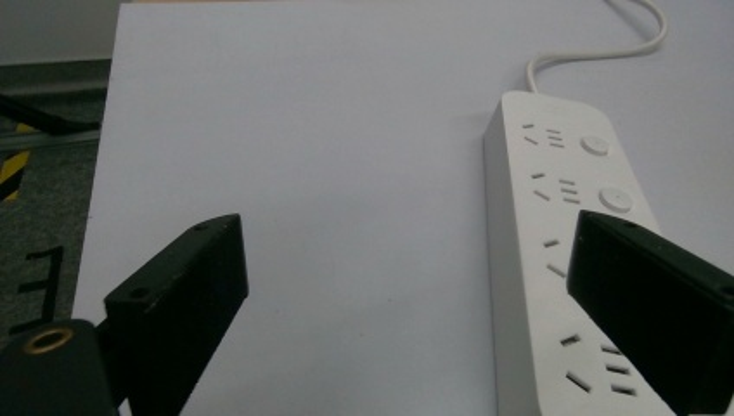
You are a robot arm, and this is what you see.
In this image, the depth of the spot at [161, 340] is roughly 65 millimeters.
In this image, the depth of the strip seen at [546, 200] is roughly 174 millimeters.
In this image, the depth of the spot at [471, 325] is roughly 162 millimeters.
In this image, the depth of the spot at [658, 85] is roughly 329 millimeters.
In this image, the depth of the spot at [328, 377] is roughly 142 millimeters.
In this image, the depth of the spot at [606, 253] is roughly 84 millimeters.
